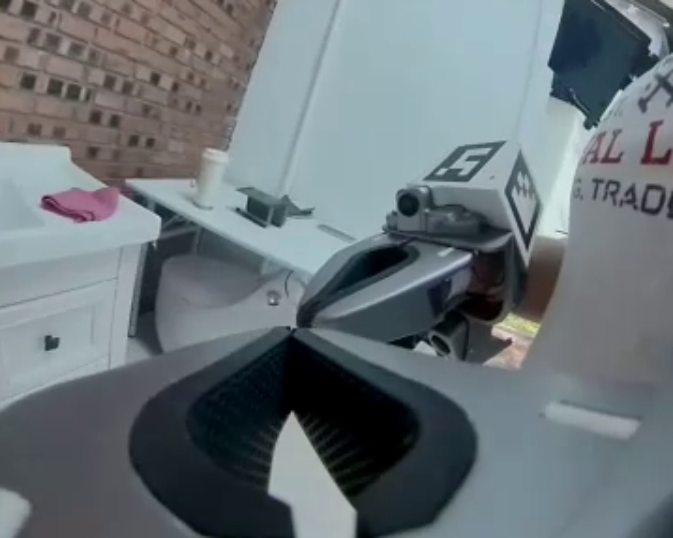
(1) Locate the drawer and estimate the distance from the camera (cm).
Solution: (49, 342), 39.8 centimeters
